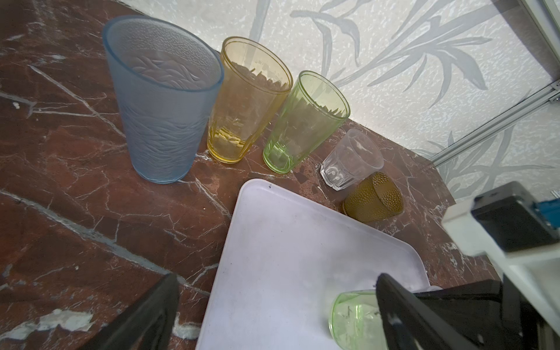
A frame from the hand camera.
(1) Would moving the tall grey-blue tumbler at x=166, y=68 leftward in the camera view bring it horizontally closer to the dimpled amber tumbler at x=374, y=202?
Solution: No.
(2) Project the centers of the dimpled amber tumbler at x=374, y=202 and the tall grey-blue tumbler at x=166, y=68 onto the image's horizontal axis. Which end of the resulting interval, right or left, comes from the tall grey-blue tumbler at x=166, y=68?
Solution: Left.
